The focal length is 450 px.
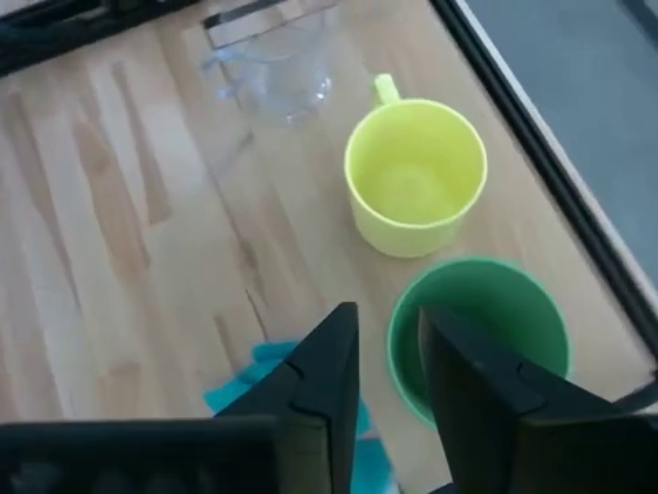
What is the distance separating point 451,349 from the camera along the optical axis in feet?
0.272

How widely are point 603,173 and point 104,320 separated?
1.437m

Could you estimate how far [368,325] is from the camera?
33.0 centimetres

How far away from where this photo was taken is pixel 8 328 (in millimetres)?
506

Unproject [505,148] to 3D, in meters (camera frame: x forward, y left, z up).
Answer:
(0.357, -0.145, 0.081)

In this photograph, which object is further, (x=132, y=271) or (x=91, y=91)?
(x=91, y=91)

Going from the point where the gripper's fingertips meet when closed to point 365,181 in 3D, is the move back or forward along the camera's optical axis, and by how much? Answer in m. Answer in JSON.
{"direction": "forward", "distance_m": 0.207}

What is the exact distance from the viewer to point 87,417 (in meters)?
0.473

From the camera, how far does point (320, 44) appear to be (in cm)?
40.3

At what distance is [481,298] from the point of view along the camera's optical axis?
0.237 metres

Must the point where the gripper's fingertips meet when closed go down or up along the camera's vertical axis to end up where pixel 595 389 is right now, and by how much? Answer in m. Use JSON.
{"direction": "down", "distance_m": 0.082}

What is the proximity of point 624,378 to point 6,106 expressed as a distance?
2.417 ft

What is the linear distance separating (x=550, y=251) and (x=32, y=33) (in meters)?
0.654

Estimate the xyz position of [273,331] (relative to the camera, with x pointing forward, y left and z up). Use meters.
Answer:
(0.481, 0.058, -0.090)

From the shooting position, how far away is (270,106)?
1.275ft

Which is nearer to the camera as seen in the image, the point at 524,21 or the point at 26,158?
the point at 26,158

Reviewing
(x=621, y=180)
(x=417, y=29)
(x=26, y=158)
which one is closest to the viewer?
(x=417, y=29)

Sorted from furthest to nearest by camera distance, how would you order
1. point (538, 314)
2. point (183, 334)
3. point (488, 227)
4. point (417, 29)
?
point (183, 334)
point (417, 29)
point (488, 227)
point (538, 314)

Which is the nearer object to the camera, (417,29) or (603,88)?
(417,29)

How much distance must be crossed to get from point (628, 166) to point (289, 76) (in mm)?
1377

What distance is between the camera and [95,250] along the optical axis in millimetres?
524

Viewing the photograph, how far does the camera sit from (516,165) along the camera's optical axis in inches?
13.89

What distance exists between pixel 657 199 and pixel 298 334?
1.363 m

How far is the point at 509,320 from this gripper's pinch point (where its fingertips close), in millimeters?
150

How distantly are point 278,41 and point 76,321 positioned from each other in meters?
0.366

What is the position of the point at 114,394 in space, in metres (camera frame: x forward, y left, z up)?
(0.478, 0.223, -0.154)

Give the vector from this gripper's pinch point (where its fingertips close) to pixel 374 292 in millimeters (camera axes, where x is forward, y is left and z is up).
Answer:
(228, -18, -16)
